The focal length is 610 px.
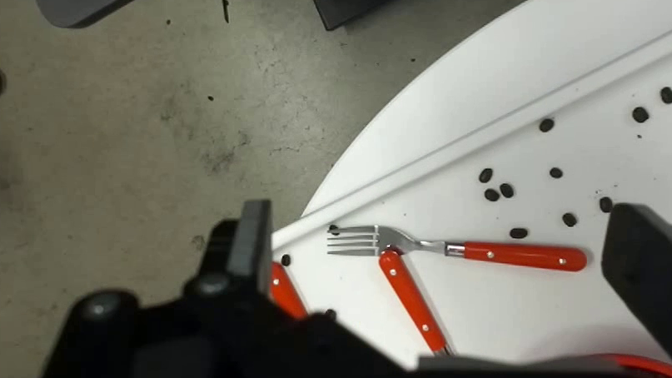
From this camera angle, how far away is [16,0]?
1.397 metres

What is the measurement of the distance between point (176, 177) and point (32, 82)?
42.5 centimetres

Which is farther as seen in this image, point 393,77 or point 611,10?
point 393,77

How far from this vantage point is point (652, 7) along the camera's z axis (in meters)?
0.429

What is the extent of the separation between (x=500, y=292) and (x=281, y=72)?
2.884 feet

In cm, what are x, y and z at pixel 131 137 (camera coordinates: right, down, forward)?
(-46.8, -11.7, 137.7)

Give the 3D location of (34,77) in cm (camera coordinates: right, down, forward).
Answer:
(-71.3, -26.3, 141.4)

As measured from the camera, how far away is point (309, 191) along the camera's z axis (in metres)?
1.303

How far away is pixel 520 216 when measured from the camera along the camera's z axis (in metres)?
0.471

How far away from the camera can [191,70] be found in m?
1.313

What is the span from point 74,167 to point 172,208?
0.267 m

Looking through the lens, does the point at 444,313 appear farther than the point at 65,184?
No

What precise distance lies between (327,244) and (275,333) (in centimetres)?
40.9

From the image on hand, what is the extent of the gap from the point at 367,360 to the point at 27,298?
1639mm

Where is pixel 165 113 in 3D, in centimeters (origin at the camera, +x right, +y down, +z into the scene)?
(-38.1, -16.9, 134.6)

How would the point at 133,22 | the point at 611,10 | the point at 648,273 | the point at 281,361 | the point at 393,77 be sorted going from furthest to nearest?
1. the point at 133,22
2. the point at 393,77
3. the point at 611,10
4. the point at 648,273
5. the point at 281,361

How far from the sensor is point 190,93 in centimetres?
132.3

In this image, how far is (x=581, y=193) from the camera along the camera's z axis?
458 mm

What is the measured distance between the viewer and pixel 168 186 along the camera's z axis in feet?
4.520

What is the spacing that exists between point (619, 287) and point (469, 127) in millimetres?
327

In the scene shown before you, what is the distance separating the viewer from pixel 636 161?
444mm

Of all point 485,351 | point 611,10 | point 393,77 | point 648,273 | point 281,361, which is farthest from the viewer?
point 393,77

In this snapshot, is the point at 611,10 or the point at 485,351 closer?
the point at 611,10
